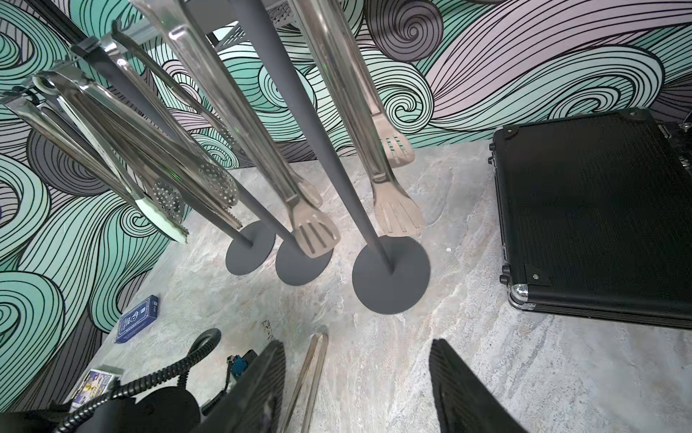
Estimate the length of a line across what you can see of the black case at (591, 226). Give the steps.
Physical size ≈ 30.4 cm
Opposite edges: (591, 114), (591, 316)
Apparent size = 316 - 114 = 202 px
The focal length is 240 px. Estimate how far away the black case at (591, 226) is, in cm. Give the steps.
Distance from the camera = focal length · physical size / apparent size = 240 · 30.4 / 202 = 36.1 cm
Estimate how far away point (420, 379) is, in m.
0.337
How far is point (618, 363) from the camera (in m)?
0.282
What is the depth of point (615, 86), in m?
0.410
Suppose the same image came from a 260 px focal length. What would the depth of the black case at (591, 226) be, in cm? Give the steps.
Distance from the camera = focal length · physical size / apparent size = 260 · 30.4 / 202 = 39.1 cm
